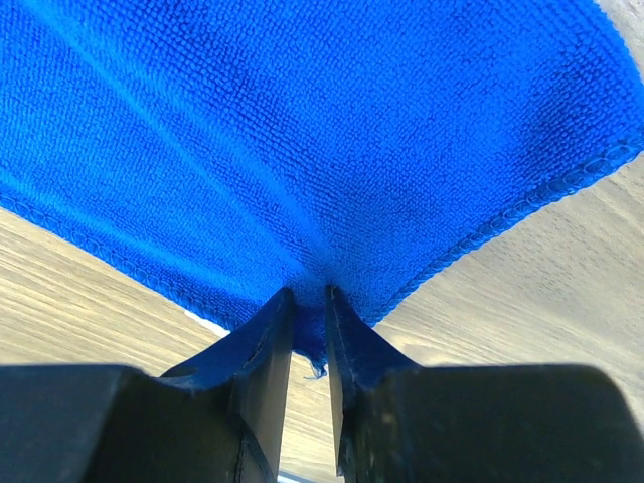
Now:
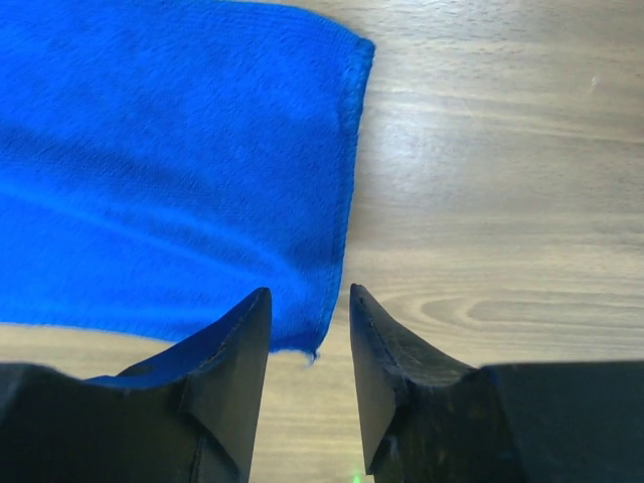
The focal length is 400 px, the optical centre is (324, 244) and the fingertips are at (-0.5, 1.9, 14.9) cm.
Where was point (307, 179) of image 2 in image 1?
[438, 211]
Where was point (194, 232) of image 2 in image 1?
[269, 195]
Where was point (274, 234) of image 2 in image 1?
[357, 248]
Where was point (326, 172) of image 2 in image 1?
[465, 216]
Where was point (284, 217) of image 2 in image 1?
[380, 234]
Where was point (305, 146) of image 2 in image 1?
[467, 179]
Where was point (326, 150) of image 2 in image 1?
[487, 197]
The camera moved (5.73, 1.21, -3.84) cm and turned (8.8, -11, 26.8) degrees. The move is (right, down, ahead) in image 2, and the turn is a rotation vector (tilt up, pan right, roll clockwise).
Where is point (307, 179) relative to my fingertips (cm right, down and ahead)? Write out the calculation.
Same point in image 1: (438, 211)
Lens distortion: small
With the camera's turn undone = (438, 211) rotated by (-8.8, 11, -26.8) degrees = (507, 201)
Shift in x = 507 - 307 = 200 px
Pixels from centre = 507 - 324 = 183 px
Depth = (focal length · move right - pixels from centre · move ahead) / shift = (400 · 5.73 - 183 · (-3.84)) / 200 = (2292 - (-702.72)) / 200 = 2994.72 / 200 = 15.0 cm
Right of the camera = (x - centre x) · depth / focal length = (307 - 324) · 15.0 / 400 = -0.6 cm
Down from the camera = (y - centre y) · depth / focal length = (179 - 244) · 15.0 / 400 = -2.4 cm
Offset = (right, down, depth) - fingertips = (-0.6, -2.4, 15.0) - (-0.5, 1.9, 14.9) = (-0.1, -4.3, 0.1) cm
Would the fingertips close on that exact spot? no
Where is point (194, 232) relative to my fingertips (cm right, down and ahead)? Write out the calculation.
Same point in image 1: (269, 195)
Lens distortion: small
With the camera's turn undone = (269, 195) rotated by (-8.8, 11, -26.8) degrees = (342, 267)
Shift in x = 342 - 194 = 148 px
Pixels from centre = 342 - 324 = 18 px
Depth = (focal length · move right - pixels from centre · move ahead) / shift = (400 · 5.73 - 18 · (-3.84)) / 148 = (2292 - (-69.12)) / 148 = 2361.12 / 148 = 16.0 cm
Right of the camera = (x - centre x) · depth / focal length = (194 - 324) · 16.0 / 400 = -5.2 cm
Down from the camera = (y - centre y) · depth / focal length = (232 - 244) · 16.0 / 400 = -0.5 cm
Offset = (right, down, depth) - fingertips = (-5.2, -0.5, 16.0) - (-0.5, 1.9, 14.9) = (-4.7, -2.4, 1.1) cm
Would the fingertips close on that exact spot? no
